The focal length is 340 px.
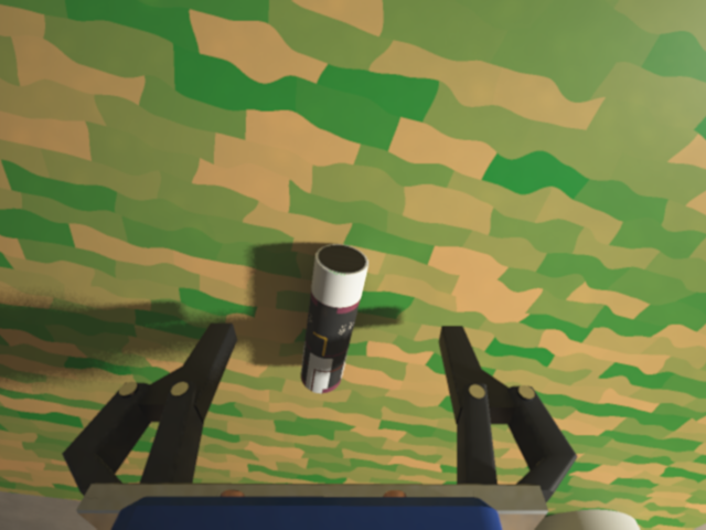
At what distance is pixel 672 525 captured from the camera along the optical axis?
25.4 centimetres

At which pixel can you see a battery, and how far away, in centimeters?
[331, 315], 12.1 centimeters

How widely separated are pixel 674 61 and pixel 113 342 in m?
0.23

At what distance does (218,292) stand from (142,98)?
0.07m

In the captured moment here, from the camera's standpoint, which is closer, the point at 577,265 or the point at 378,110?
the point at 378,110

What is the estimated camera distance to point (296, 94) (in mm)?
98

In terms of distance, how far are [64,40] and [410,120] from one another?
9.4 centimetres

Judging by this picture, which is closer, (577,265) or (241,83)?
(241,83)

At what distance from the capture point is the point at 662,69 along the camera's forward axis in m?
0.09

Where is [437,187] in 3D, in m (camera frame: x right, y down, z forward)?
(0.028, -0.025, 0.111)

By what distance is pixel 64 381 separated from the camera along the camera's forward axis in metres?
0.18

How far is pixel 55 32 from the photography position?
0.310ft

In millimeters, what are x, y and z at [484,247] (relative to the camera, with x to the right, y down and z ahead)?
(49, -6, 123)

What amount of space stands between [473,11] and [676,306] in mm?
138

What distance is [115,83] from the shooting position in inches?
3.96

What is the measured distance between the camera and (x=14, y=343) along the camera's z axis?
16.9cm

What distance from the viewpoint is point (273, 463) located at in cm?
22.4
